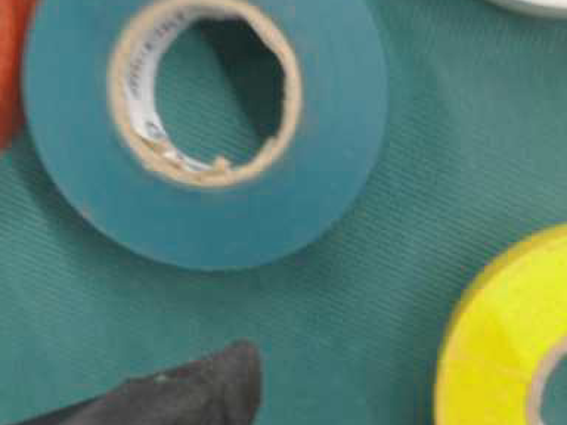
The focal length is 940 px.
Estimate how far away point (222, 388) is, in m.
0.140
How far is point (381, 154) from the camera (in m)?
0.202
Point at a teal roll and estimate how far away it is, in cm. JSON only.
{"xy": [186, 211], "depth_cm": 18.7}
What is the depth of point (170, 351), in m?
0.211
